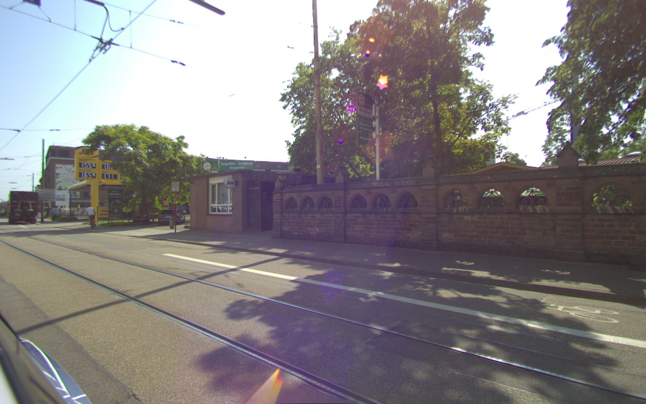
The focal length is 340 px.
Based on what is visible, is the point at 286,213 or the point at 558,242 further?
the point at 286,213

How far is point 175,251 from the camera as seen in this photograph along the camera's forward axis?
12.3 meters

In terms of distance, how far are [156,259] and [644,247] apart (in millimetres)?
12373

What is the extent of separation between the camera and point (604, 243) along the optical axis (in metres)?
7.70

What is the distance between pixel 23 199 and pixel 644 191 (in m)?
54.0

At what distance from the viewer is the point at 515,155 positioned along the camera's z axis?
12.6 metres

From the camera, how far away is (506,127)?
1266 cm

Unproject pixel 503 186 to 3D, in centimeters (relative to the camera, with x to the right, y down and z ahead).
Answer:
(503, -37, 912)

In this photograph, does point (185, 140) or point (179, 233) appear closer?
point (179, 233)

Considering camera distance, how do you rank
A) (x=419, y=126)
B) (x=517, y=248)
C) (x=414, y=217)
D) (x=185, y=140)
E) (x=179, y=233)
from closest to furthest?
(x=517, y=248) → (x=414, y=217) → (x=419, y=126) → (x=179, y=233) → (x=185, y=140)

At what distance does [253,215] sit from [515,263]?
13285 mm

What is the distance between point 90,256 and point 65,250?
10.2ft

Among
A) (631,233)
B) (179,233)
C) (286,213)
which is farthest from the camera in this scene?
(179,233)

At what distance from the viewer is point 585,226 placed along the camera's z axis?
7.89 m

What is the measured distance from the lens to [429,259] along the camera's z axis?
29.9 ft

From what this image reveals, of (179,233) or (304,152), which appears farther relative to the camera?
(304,152)

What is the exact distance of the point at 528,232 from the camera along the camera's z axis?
8679mm

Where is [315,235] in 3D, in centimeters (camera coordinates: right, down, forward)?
(-10, 136, 1354)

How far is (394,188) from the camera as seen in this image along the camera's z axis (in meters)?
11.2

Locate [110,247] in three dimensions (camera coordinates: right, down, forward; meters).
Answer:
(-8.49, 1.86, 13.72)

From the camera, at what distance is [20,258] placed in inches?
421

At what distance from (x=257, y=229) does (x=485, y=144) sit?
11.7 meters

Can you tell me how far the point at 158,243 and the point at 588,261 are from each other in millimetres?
15501
